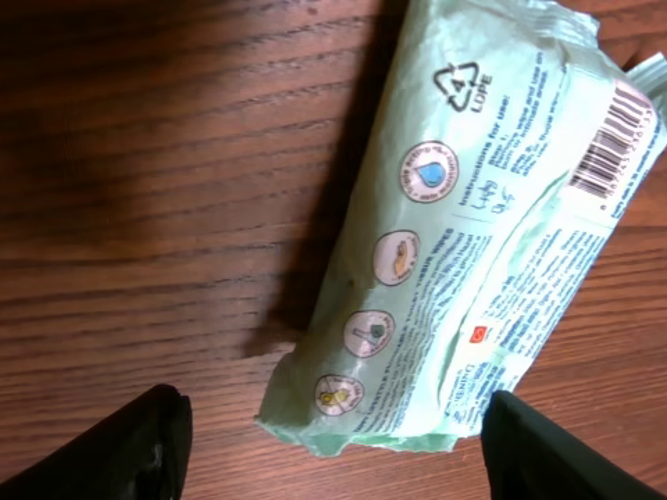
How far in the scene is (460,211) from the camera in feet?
0.312

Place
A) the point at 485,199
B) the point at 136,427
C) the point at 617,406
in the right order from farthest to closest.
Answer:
the point at 617,406, the point at 485,199, the point at 136,427

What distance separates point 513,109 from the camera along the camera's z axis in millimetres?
89

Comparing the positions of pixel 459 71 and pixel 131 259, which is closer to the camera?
pixel 459 71

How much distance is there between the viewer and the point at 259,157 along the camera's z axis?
107mm

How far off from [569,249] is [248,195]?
8.0 cm

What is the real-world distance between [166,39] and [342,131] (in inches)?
1.69

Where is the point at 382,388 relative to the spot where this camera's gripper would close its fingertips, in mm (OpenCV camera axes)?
(14, 0, 15)

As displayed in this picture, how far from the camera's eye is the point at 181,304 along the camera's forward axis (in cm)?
12.1

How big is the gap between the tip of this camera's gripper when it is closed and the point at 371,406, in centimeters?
2.0

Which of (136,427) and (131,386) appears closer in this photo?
(136,427)

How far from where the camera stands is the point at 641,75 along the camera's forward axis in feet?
0.393

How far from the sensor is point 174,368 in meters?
0.131

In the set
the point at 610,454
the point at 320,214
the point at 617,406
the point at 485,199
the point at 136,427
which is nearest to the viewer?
the point at 136,427

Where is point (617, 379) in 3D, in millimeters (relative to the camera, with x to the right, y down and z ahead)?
(123, 56, 194)

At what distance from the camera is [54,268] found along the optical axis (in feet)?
0.351

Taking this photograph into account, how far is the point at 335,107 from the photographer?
10.6 centimetres

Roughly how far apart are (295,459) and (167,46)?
0.140m

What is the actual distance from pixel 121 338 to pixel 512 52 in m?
0.116

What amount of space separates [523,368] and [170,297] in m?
0.099

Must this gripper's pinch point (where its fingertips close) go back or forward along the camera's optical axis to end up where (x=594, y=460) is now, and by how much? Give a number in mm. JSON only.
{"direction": "back", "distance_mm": 31}

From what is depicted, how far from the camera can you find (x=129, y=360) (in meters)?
0.125

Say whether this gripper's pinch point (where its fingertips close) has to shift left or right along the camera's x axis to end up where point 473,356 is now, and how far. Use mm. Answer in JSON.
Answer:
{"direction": "right", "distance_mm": 38}

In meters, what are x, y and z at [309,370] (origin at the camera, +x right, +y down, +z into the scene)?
(-0.006, 0.029, 0.108)

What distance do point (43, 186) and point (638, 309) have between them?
0.200m

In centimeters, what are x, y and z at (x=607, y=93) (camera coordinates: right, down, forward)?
(5.8, -3.3, 9.5)
